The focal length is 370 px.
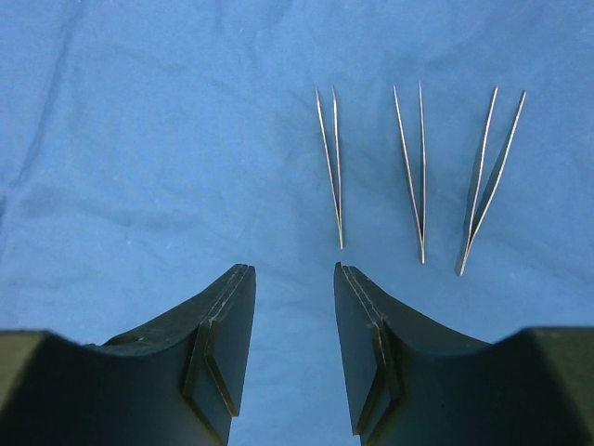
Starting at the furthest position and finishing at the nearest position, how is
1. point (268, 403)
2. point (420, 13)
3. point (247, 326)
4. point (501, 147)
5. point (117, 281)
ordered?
point (268, 403), point (117, 281), point (501, 147), point (420, 13), point (247, 326)

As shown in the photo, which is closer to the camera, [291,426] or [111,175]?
[111,175]

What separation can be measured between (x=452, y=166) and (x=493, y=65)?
0.070 metres

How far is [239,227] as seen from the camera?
0.277 metres

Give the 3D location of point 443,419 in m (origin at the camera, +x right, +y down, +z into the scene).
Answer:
(0.021, 0.028, 0.051)

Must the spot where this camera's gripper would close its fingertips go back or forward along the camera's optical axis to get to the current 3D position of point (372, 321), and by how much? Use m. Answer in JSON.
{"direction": "back", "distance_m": 0.064}

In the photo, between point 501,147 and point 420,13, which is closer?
point 420,13

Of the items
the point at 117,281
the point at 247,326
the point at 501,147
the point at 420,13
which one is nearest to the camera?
the point at 247,326

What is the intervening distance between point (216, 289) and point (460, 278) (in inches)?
9.40

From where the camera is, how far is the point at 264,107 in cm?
24.9

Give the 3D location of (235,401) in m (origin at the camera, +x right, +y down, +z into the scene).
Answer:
(-0.018, 0.054, 0.109)

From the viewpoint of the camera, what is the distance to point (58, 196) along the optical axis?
0.268 meters

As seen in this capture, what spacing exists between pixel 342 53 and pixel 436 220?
138mm

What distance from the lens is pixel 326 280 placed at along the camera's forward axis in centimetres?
29.0

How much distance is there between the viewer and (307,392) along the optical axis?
32.7 centimetres

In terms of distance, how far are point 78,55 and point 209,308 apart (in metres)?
0.230

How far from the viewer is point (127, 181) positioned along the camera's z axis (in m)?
0.265

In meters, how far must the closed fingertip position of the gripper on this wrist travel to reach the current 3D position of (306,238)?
0.131

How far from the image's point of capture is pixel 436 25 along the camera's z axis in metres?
0.232

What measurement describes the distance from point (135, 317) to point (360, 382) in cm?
25.6

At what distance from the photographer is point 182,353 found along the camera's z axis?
0.202 ft

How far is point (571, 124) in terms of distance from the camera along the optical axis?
0.824 ft

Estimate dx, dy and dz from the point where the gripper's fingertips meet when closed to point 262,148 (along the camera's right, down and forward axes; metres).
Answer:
(-0.020, -0.071, 0.109)

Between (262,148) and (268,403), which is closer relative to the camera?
(262,148)

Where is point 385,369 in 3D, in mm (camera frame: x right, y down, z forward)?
(17, 28, 70)

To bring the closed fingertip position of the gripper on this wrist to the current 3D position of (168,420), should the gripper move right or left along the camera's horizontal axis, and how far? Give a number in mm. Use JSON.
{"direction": "left", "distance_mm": 18}

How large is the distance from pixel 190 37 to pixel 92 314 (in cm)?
23.1
